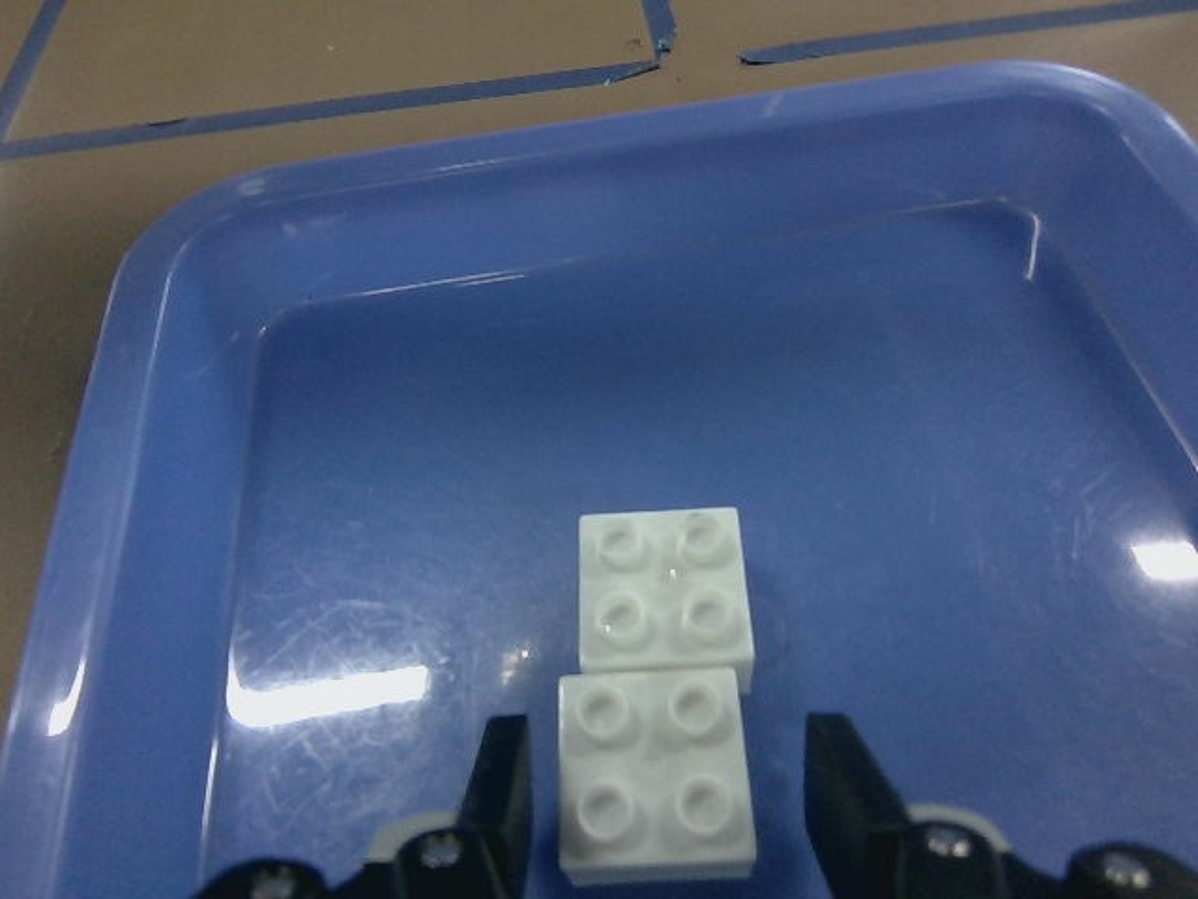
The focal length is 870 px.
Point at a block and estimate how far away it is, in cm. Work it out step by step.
Location: (650, 740)
Edge pixels: (560, 781), (745, 771)
Size in the image = sqrt((745 - 560)^2 + (781 - 771)^2) = 185 px
True size ≈ 3.1 cm
Depth = focal length * true size / size in the image = 870 * 3.1 / 185 = 14.6 cm
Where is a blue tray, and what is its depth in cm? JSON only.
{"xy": [884, 317], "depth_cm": 22.6}
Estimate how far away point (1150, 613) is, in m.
0.176
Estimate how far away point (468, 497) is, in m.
0.204
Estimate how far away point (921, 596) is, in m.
0.182
